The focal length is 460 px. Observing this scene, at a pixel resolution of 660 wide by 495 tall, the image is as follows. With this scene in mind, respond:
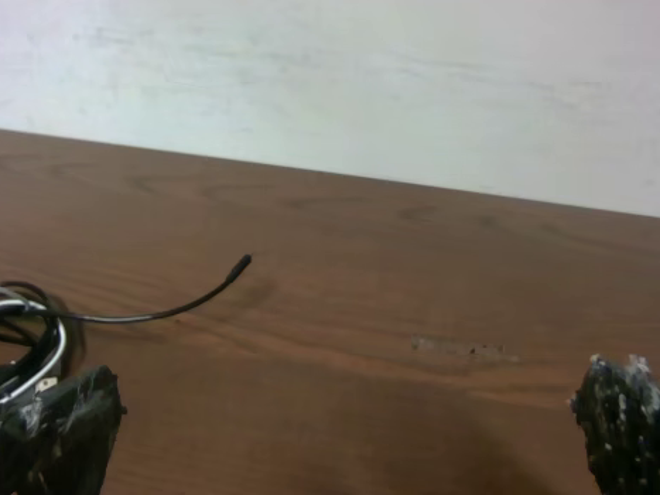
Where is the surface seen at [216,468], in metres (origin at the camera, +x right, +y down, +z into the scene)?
(-0.064, 0.125, 0.259)

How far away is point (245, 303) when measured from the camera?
382mm

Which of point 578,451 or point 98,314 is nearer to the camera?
point 578,451

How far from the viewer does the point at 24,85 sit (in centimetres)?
64.7

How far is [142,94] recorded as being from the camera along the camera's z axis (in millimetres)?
622

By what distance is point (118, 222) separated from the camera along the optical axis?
0.479 metres

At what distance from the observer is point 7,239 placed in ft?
1.448

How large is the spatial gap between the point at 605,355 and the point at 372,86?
38.8 centimetres

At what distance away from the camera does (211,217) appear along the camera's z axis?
0.503m

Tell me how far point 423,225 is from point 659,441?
0.451m

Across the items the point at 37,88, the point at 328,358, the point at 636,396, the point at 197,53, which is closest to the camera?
the point at 636,396

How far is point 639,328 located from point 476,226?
0.192 m

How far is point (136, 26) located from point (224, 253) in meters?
0.348

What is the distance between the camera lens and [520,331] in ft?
1.217

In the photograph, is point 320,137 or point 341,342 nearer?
point 341,342

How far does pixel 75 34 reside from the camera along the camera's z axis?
0.597m

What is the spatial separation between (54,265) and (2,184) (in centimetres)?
20.8

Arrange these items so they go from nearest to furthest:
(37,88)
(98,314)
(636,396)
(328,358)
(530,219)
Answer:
1. (636,396)
2. (328,358)
3. (98,314)
4. (530,219)
5. (37,88)

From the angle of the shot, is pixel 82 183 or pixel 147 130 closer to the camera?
pixel 82 183

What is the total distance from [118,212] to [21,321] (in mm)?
175

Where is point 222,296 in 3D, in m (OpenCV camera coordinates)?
(-0.090, 0.041, 0.389)

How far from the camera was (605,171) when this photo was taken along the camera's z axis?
1.846 ft

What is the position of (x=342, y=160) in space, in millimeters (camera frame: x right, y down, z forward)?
(17, -117, 618)
